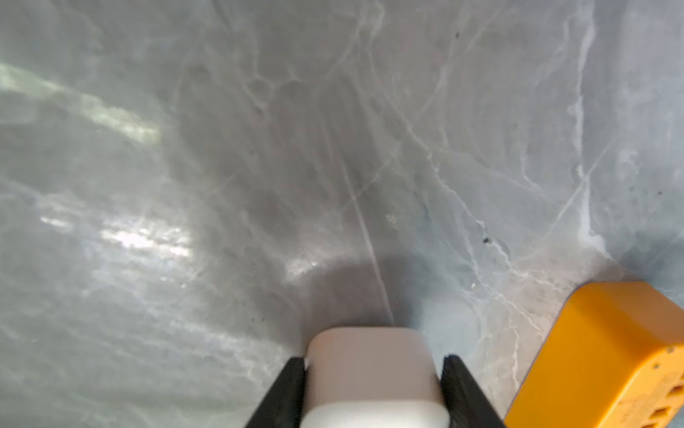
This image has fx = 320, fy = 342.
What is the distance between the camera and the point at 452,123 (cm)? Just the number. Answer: 8
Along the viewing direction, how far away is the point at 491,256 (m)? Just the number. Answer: 0.10
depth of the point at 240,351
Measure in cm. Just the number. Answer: 10
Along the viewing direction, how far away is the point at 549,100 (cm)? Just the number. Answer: 8
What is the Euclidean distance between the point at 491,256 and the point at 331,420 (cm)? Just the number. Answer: 7
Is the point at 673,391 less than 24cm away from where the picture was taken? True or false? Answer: True
